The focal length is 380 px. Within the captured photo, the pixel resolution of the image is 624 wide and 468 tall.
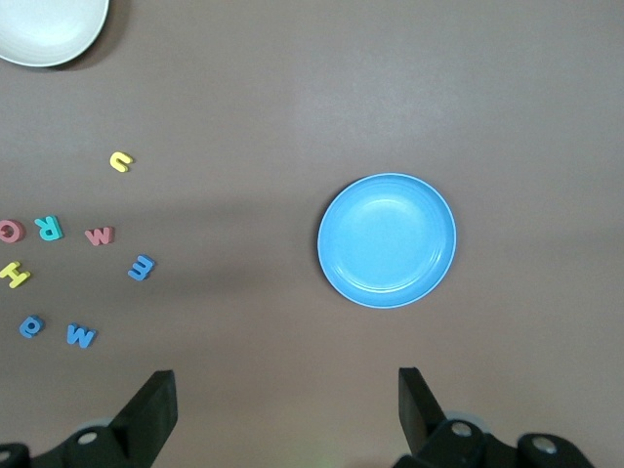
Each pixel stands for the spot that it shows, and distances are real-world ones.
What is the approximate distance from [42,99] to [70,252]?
213 mm

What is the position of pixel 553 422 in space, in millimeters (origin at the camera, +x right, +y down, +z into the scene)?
(411, 321, 634)

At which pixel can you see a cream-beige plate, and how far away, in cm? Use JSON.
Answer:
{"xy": [43, 29], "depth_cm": 48.1}

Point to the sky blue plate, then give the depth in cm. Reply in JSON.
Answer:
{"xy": [387, 240], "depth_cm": 55.4}

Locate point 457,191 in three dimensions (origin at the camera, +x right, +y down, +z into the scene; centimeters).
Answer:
(21.0, -6.1, 54.4)

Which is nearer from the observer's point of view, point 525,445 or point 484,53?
point 525,445

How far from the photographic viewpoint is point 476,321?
0.59m

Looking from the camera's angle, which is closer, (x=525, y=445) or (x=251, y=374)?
(x=525, y=445)

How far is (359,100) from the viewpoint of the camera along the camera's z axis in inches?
20.21

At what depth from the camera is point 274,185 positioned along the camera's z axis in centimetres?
53.7

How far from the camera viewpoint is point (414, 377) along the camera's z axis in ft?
0.44

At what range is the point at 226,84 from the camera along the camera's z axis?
505mm

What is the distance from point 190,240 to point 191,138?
146mm

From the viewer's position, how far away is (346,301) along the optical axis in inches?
22.75

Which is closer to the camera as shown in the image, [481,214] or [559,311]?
[481,214]

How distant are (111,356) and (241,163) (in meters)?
0.37

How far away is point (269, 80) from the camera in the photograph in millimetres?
506

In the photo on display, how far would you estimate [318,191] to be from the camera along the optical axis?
0.54 meters

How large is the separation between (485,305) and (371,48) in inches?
16.29
